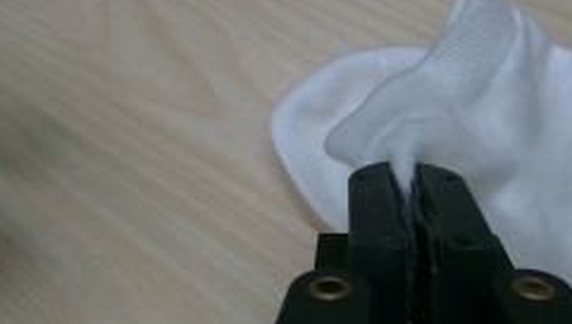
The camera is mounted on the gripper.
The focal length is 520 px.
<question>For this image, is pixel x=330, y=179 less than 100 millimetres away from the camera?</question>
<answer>no</answer>
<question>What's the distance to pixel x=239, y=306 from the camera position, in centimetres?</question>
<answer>about 15.1 centimetres</answer>
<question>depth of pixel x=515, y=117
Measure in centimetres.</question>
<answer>about 13.7 centimetres</answer>
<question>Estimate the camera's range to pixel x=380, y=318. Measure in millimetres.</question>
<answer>about 75 millimetres</answer>
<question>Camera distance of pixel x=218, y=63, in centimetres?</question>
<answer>about 19.1 centimetres</answer>
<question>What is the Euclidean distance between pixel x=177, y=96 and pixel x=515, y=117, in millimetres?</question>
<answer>about 114 millimetres</answer>
